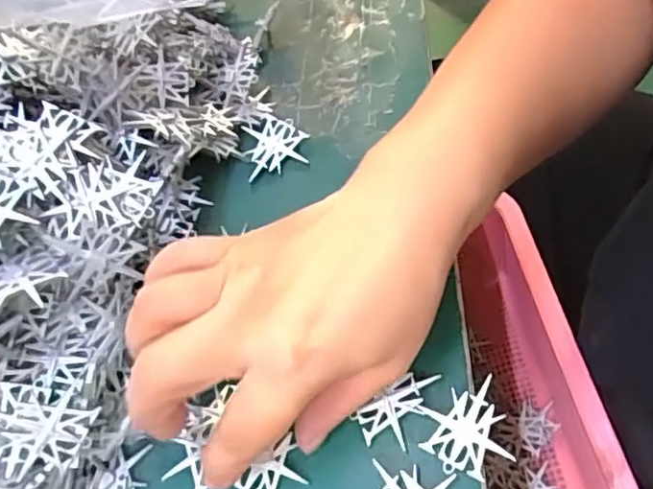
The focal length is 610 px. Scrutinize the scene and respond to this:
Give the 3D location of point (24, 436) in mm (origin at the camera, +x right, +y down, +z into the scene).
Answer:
(-114, 73, 250)

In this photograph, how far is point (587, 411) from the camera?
1.057 ft

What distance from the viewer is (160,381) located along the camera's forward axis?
21.6 centimetres

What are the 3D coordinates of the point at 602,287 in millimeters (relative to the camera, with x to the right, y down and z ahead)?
(165, 25, 350)

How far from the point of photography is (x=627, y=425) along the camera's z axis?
0.981 ft

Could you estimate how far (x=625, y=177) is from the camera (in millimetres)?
466

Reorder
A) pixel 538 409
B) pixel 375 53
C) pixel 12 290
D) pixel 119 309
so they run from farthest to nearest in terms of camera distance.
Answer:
pixel 538 409
pixel 375 53
pixel 119 309
pixel 12 290

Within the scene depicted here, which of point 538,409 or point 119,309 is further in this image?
point 538,409

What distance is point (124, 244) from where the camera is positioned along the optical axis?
0.26m

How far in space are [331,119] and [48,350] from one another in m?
0.18

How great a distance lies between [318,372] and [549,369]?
0.835 feet

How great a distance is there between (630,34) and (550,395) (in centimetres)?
24.1

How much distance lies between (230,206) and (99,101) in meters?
0.08

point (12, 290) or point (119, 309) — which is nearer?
point (12, 290)

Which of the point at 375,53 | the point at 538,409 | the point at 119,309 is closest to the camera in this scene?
the point at 119,309

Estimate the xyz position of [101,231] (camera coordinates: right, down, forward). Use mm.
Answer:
(-91, -6, 259)

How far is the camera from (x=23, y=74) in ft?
0.95

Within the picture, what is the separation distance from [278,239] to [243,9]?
0.736 ft

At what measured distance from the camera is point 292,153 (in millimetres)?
336

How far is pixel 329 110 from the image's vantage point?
0.35 metres

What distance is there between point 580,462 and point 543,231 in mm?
182

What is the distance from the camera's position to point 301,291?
21.6 centimetres

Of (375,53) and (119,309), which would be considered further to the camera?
(375,53)
